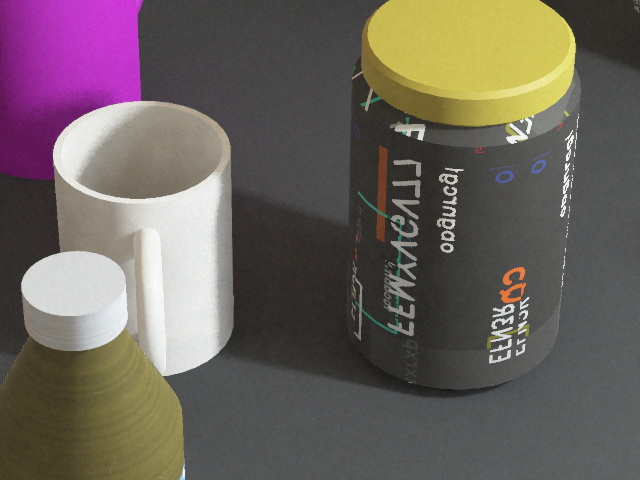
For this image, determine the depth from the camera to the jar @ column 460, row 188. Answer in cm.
Its depth is about 81.8 cm.
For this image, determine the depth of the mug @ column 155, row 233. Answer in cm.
Its depth is about 84.3 cm.
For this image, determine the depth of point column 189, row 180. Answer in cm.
Its depth is about 90.5 cm.
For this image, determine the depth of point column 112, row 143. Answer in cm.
Its depth is about 89.6 cm.
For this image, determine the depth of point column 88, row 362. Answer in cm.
Its depth is about 65.8 cm.
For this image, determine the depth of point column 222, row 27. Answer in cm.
Its depth is about 109.2 cm.
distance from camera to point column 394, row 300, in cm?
The depth is 86.0 cm.
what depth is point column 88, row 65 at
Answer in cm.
Looks like 96.3 cm.
